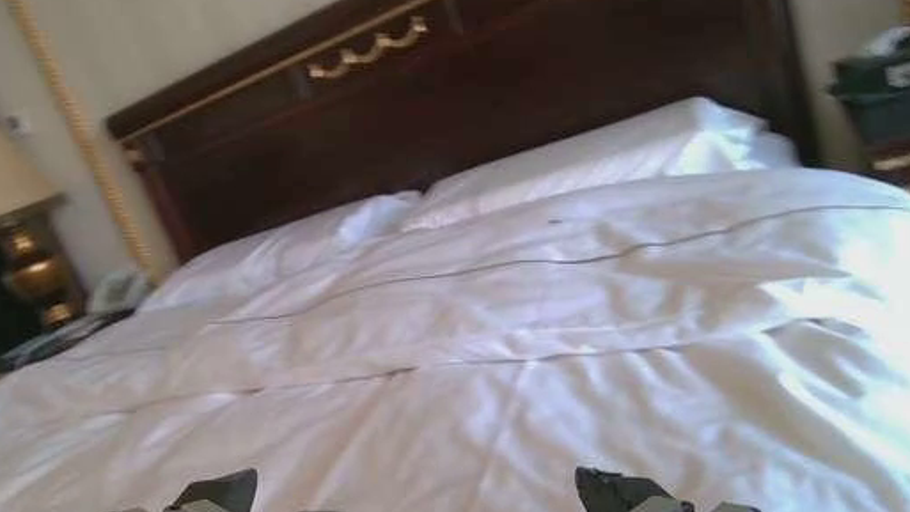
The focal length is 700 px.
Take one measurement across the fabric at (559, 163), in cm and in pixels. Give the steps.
Actual size ≈ 73.7 cm
Opposite edges: (433, 187), (763, 126)
Size in the image = sqrt((763 - 433)^2 + (187 - 126)^2) = 336 px
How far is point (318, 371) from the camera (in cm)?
99.8
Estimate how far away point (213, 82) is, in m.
2.09
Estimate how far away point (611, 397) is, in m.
0.68
